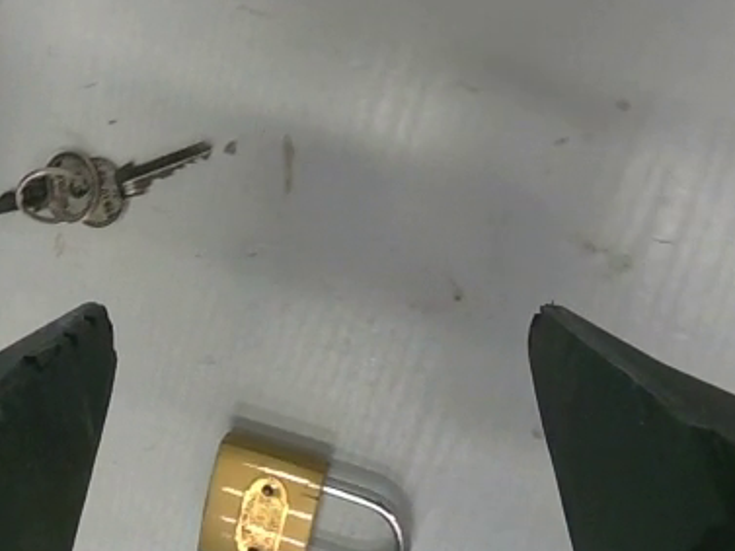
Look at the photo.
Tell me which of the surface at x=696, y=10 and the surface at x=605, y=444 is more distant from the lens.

The surface at x=696, y=10.

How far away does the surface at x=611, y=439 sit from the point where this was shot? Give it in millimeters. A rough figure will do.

Approx. 113 mm.

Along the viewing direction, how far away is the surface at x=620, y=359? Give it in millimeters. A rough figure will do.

Approx. 115 mm.

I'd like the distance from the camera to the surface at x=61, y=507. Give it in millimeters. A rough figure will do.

Approx. 121 mm.

